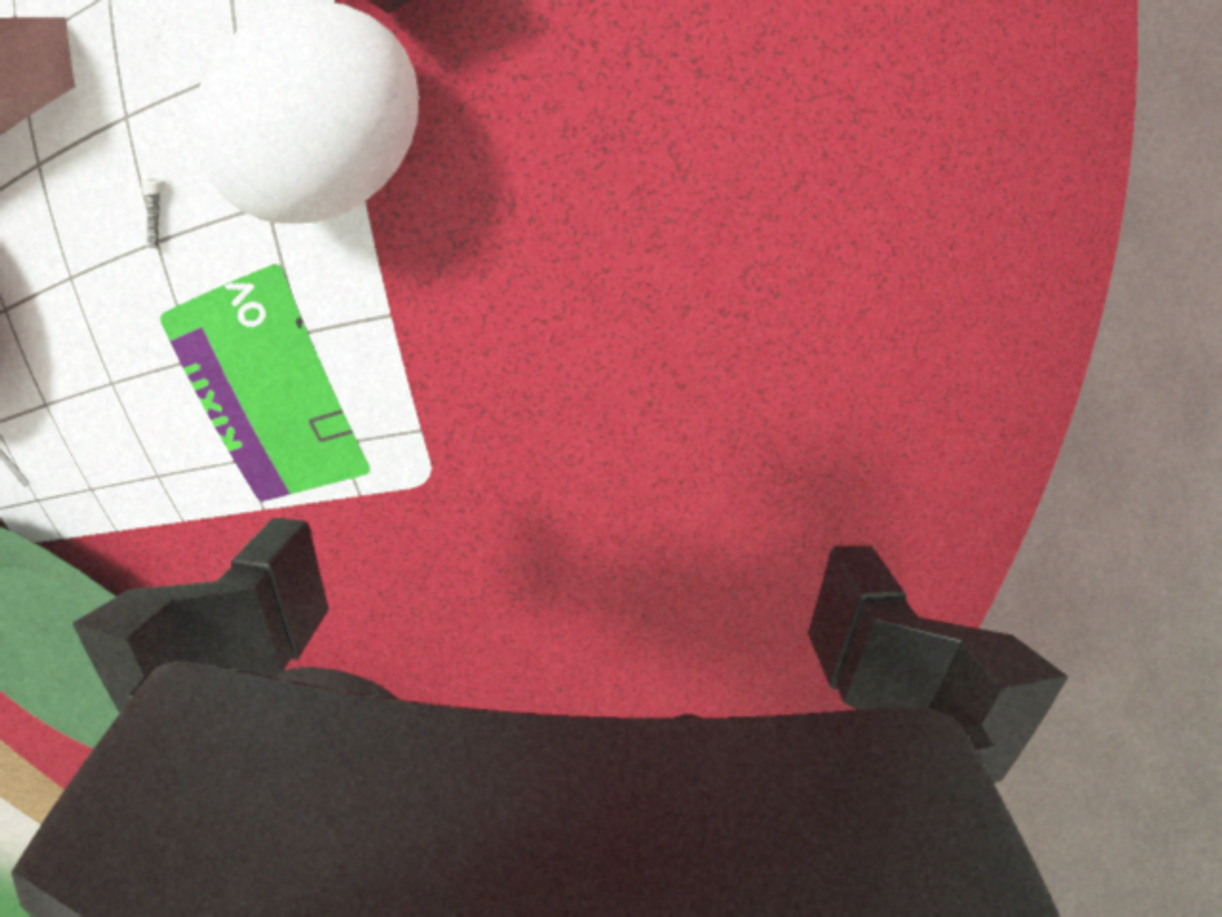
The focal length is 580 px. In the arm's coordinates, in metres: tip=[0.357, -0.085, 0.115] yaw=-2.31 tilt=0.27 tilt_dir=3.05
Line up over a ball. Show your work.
Ball: at (306, 113)
Where the gripper would land: (536, 362)
Offset right in the picture ≈ -0.048 m
Offset up in the picture ≈ 0.087 m
Picture right, in the arm's axes = (cos(yaw), sin(yaw)) = (cos(-2.31), sin(-2.31)) = (-0.674, -0.739)
Picture up, in the arm's axes = (-sin(yaw), cos(yaw)) = (0.739, -0.674)
Move = offset right × picture right + offset up × picture up = -0.048 × (-0.674, -0.739) + 0.087 × (0.739, -0.674) = (0.097, -0.023) m
Target = tip + move = (0.357, -0.085) + (0.097, -0.023) = (0.454, -0.108) m
Length of the move = √(0.097² + (-0.023)²) = 0.100 m
Lined up before moving (within 0.02 m)? 0.100 ≥ 0.02, so no
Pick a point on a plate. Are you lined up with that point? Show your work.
Plate: at (48, 640)
Where the gripper would land: (536, 362)
Offset right in the picture ≈ -0.326 m
Offset up in the picture ≈ -0.154 m
Picture right, in the arm's axes = (cos(yaw), sin(yaw)) = (cos(-2.31), sin(-2.31)) = (-0.674, -0.739)
Picture up, in the arm's axes = (-sin(yaw), cos(yaw)) = (0.739, -0.674)
Move = offset right × picture right + offset up × picture up = -0.326 × (-0.674, -0.739) + (-0.154) × (0.739, -0.674) = (0.106, 0.345) m
Target = tip + move = (0.357, -0.085) + (0.106, 0.345) = (0.463, 0.260) m
Length of the move = √(0.106² + 0.345²) = 0.361 m
Lined up (within 0.02 m)? 0.361 ≥ 0.02, so no
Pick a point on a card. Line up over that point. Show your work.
Card: at (264, 384)
Where the gripper would land: (536, 362)
Offset right in the picture ≈ -0.097 m
Offset up in the picture ≈ 0.000 m
Picture right, in the arm's axes = (cos(yaw), sin(yaw)) = (cos(-2.31), sin(-2.31)) = (-0.674, -0.739)
Picture up, in the arm's axes = (-sin(yaw), cos(yaw)) = (0.739, -0.674)
Move = offset right × picture right + offset up × picture up = -0.097 × (-0.674, -0.739) + 0.000 × (0.739, -0.674) = (0.065, 0.072) m
Target = tip + move = (0.357, -0.085) + (0.065, 0.072) = (0.422, -0.013) m
Length of the move = √(0.065² + 0.072²) = 0.097 m
Lined up before moving (within 0.02 m)? 0.097 ≥ 0.02, so no
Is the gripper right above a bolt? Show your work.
Bolt: at (151, 213)
Where the gripper would land: (536, 362)
Offset right in the picture ≈ -0.124 m
Offset up in the picture ≈ 0.067 m
Picture right, in the arm's axes = (cos(yaw), sin(yaw)) = (cos(-2.31), sin(-2.31)) = (-0.674, -0.739)
Picture up, in the arm's axes = (-sin(yaw), cos(yaw)) = (0.739, -0.674)
Move = offset right × picture right + offset up × picture up = -0.124 × (-0.674, -0.739) + 0.067 × (0.739, -0.674) = (0.133, 0.046) m
Target = tip + move = (0.357, -0.085) + (0.133, 0.046) = (0.490, -0.039) m
Length of the move = √(0.133² + 0.046²) = 0.141 m
Lined up (within 0.02 m)? 0.141 ≥ 0.02, so no
